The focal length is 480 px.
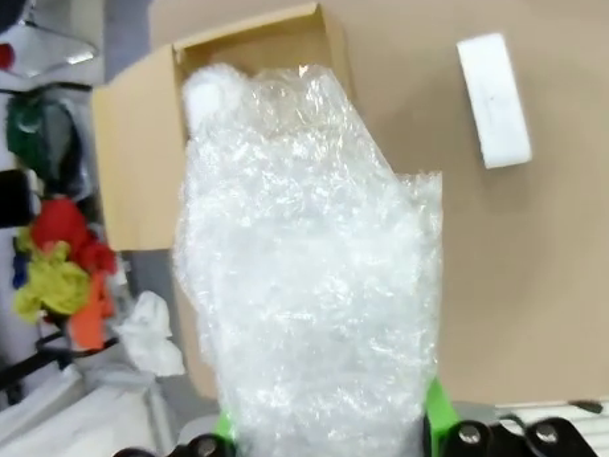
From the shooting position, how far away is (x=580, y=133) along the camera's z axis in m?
0.479

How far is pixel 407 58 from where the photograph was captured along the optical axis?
529 millimetres

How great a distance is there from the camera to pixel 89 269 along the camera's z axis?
1.603 m

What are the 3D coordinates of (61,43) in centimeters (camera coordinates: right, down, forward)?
(-100.9, -76.8, 171.9)

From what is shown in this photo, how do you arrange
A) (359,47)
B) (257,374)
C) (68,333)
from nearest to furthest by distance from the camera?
(257,374)
(359,47)
(68,333)

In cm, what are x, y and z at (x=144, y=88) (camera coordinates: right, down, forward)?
(-19.9, -17.5, 56.1)

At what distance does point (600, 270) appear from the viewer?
0.490m

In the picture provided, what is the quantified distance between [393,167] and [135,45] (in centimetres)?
147.9

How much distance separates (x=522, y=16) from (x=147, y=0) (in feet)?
5.092

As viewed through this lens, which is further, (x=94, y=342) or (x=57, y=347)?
(x=57, y=347)

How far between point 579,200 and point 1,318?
96.86 inches

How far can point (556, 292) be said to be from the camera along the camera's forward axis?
510 mm

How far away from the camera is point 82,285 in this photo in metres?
1.595

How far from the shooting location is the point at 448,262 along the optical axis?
547 mm

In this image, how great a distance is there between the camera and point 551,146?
492 millimetres

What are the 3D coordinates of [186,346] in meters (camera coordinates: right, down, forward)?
(-0.174, 0.170, 0.673)

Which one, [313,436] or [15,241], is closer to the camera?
[313,436]

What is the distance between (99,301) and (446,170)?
1.430 meters

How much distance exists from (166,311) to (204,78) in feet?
4.369

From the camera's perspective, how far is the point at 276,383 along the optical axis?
0.103 meters

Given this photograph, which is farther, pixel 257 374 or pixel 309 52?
pixel 309 52

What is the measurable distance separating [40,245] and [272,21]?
1.471 meters

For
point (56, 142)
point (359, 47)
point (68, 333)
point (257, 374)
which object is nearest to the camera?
point (257, 374)
